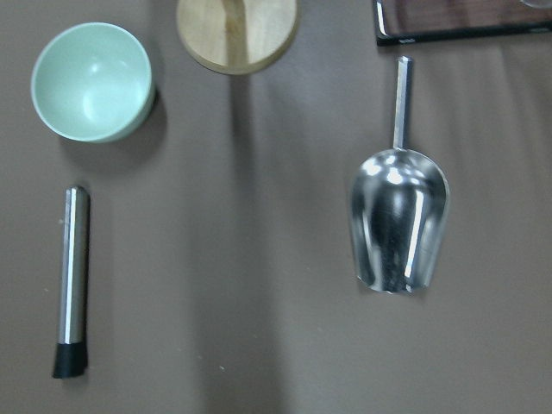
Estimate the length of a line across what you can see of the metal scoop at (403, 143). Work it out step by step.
Physical size ≈ 24.0 cm
Edge pixels: (393, 292), (410, 58)
Size in the image = √((410 - 393)² + (292 - 58)²) = 235 px
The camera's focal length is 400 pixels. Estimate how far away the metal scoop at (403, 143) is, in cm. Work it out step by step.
Depth = focal length · physical size / size in the image = 400 · 24.0 / 235 = 40.9 cm
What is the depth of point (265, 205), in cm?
45.1
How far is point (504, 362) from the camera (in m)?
0.41
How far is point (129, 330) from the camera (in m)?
0.44
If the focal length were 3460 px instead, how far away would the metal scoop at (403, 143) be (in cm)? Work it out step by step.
Depth = focal length · physical size / size in the image = 3460 · 24.0 / 235 = 353.4 cm
